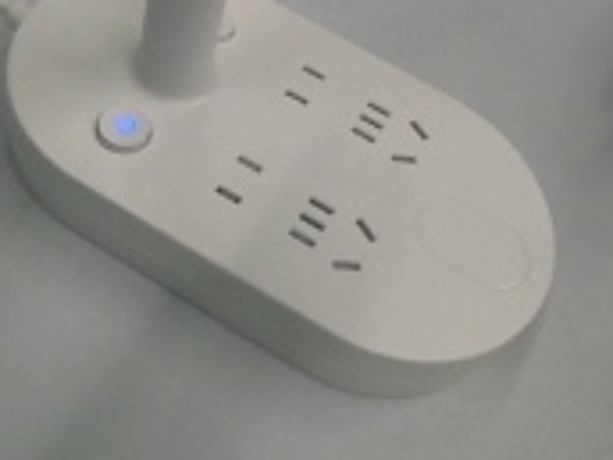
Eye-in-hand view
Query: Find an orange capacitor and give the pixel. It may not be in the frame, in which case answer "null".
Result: null
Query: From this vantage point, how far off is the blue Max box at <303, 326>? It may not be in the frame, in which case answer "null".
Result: null
